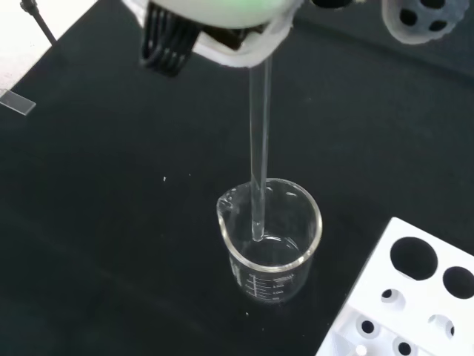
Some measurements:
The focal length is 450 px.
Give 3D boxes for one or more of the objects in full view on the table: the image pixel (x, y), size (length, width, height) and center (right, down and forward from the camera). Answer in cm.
- glass beaker: [272, 269]; [6.6, 6.5, 9.5]; [2.6, 5.4, 34.3] cm

